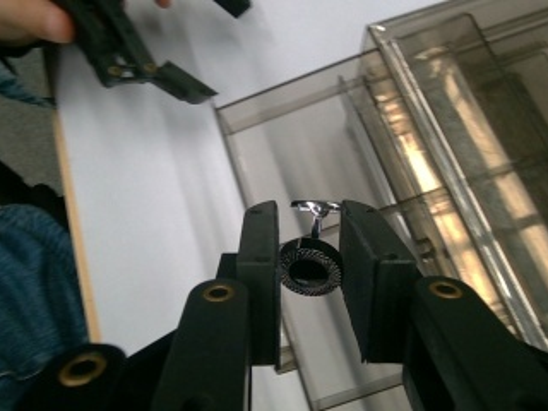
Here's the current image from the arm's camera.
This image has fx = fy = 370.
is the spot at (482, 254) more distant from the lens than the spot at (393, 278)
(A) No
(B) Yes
(B) Yes
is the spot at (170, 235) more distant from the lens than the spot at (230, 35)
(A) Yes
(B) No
(B) No
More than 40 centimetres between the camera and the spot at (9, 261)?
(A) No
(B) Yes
(A) No
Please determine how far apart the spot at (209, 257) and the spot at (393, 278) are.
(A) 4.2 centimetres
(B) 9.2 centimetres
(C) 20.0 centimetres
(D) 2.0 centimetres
(C) 20.0 centimetres
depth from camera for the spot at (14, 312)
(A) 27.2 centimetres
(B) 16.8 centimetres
(A) 27.2 centimetres
